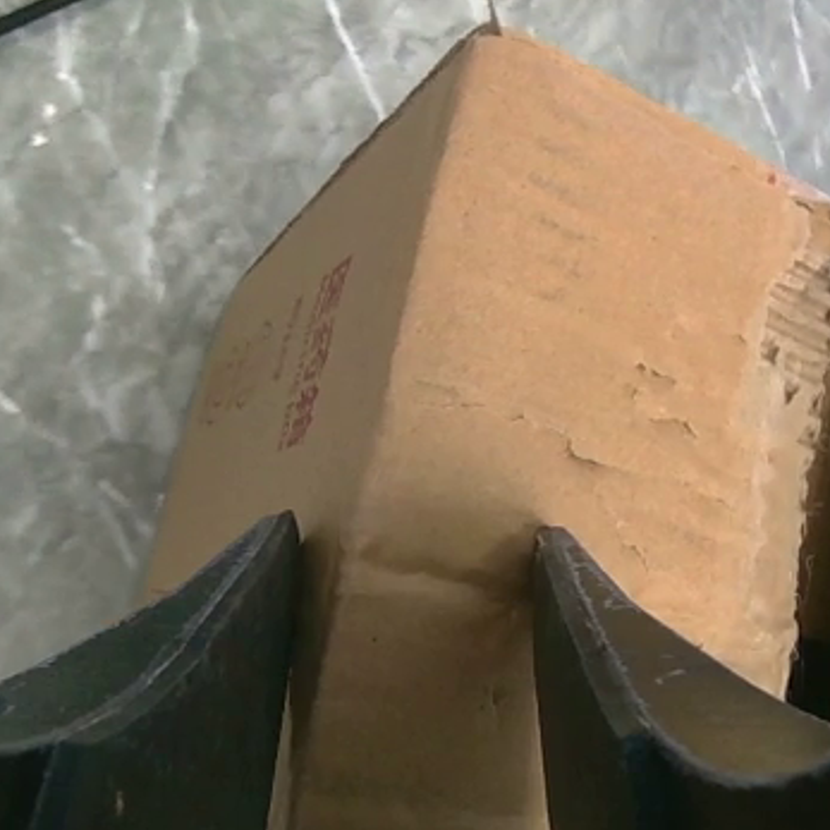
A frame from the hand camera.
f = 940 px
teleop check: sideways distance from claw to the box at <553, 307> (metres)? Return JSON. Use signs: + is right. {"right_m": 0.02}
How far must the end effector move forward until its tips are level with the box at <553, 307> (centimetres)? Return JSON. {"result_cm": 3}
